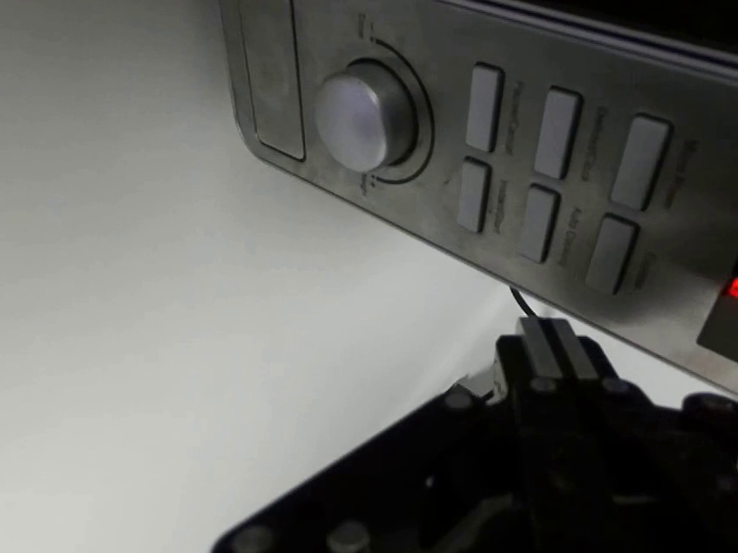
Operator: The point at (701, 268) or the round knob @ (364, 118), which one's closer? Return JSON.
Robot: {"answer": "point at (701, 268)"}
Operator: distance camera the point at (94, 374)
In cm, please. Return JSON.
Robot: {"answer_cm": 27.3}
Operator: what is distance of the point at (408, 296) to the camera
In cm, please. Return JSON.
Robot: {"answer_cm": 46.6}
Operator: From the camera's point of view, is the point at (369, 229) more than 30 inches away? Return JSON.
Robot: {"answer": false}
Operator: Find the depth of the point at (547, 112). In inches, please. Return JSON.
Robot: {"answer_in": 6.1}
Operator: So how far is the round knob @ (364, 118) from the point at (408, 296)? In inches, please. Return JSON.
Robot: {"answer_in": 11.3}
